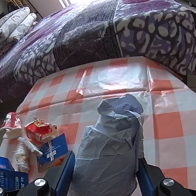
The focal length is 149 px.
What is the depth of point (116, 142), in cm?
9.5
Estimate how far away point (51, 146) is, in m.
0.320
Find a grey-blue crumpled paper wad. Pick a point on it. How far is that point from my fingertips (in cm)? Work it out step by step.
Where the fingertips would meet: pixel (106, 158), depth ≈ 12.9 cm
Grey-blue crumpled paper wad: pixel (109, 160), depth ≈ 9.5 cm
Forward = object depth - fingertip depth = 9.5 - 12.9 = -3.4 cm
Right of the fingertips ≈ 0.2 cm
Down from the fingertips ≈ -0.8 cm
Total distance = sqrt(forward^2 + right^2 + down^2) = sqrt((-3.4)^2 + 0.2^2 + (-0.8)^2) = 3.5 cm
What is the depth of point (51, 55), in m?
0.536
